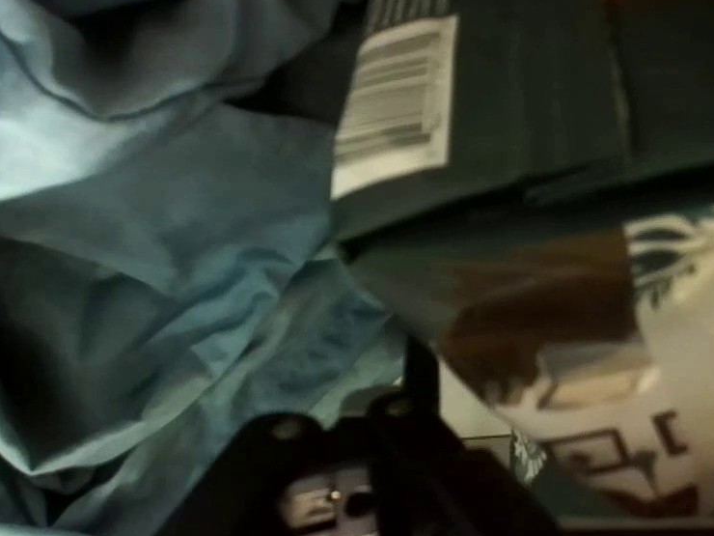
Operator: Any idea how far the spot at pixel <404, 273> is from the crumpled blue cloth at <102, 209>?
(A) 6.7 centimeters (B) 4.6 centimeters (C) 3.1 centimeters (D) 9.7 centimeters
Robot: (D)
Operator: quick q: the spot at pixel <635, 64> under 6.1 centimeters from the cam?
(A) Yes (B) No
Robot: (B)
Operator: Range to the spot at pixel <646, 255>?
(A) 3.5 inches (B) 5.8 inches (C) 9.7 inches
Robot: (A)
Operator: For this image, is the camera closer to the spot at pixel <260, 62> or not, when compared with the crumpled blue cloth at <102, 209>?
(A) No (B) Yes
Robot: (B)
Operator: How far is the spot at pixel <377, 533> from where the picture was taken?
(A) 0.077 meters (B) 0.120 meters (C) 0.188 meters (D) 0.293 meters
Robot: (B)
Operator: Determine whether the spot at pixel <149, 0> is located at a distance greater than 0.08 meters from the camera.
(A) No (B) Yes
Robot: (B)
